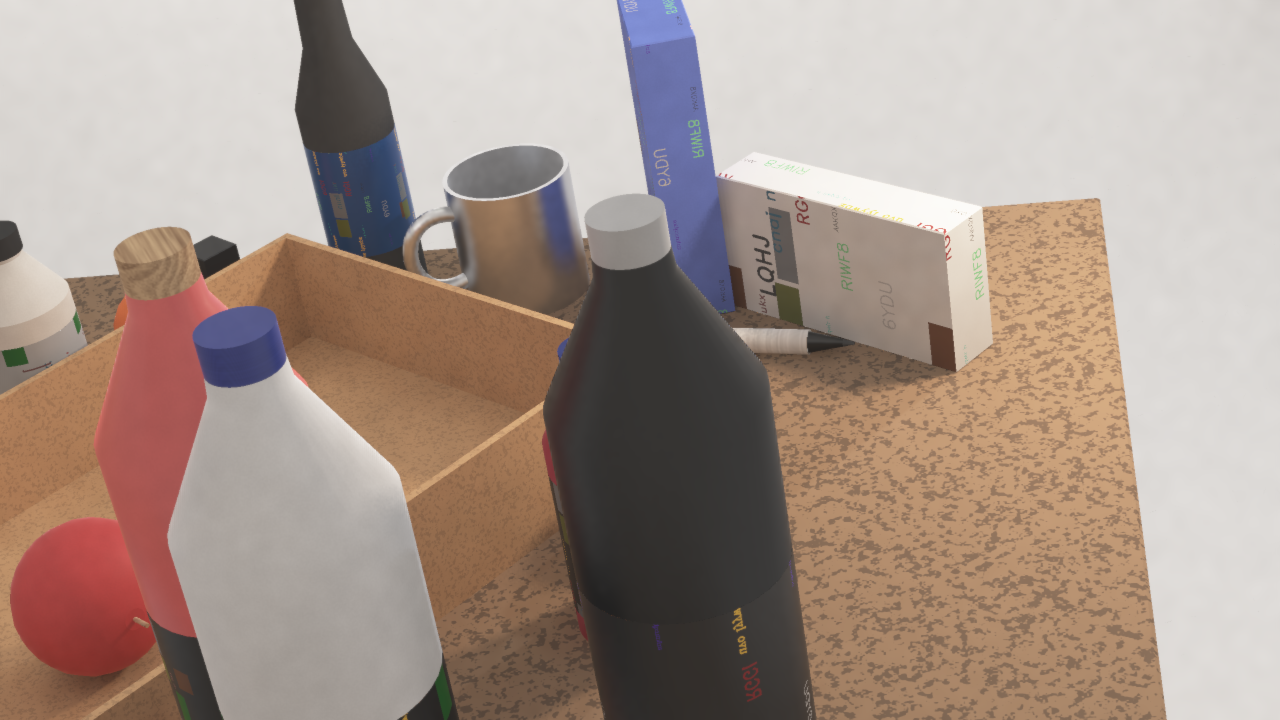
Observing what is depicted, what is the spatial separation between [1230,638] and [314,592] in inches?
59.31

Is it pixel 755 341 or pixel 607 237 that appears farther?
pixel 755 341

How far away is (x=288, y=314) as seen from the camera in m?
1.404

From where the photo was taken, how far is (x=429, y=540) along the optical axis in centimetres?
111.9

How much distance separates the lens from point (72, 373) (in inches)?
50.83

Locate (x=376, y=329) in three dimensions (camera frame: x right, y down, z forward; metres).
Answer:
(-0.163, -0.019, 1.367)

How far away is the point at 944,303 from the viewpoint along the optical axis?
125.2cm

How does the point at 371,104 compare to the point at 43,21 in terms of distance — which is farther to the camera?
the point at 43,21

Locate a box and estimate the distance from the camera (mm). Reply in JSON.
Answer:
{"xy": [857, 259], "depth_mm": 1284}

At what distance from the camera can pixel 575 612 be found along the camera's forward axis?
1.127 m

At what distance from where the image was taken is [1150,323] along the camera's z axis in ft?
8.646

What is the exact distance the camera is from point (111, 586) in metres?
1.094

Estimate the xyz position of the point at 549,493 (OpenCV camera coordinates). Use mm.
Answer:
(-49, 72, 1180)

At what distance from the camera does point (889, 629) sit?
1.077m

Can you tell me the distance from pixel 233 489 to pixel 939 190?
232.7 cm

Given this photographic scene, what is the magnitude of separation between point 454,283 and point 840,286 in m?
0.261

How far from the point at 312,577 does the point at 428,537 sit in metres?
0.339
